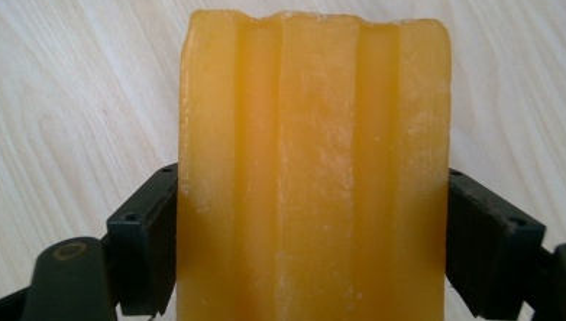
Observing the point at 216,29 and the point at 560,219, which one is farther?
the point at 560,219

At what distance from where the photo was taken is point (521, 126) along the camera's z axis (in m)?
0.152

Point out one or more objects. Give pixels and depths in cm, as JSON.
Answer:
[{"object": "block", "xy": [314, 178], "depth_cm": 7.3}]

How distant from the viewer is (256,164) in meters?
0.073

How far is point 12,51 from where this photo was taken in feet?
0.438

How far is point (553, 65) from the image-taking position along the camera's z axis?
0.153m

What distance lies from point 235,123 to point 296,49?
0.072ft

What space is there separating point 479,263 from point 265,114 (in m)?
0.058

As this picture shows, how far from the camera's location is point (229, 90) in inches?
2.87

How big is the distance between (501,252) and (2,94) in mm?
186

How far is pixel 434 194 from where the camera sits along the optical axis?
0.248 feet

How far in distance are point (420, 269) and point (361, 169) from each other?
0.028m

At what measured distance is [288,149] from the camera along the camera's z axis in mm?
72

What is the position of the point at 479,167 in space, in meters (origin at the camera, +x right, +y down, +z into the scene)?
(0.093, 0.003, 0.151)

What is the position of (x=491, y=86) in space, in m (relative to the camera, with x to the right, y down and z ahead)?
(0.099, -0.035, 0.151)

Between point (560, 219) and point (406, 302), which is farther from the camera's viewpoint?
point (560, 219)

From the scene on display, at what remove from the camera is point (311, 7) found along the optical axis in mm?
144
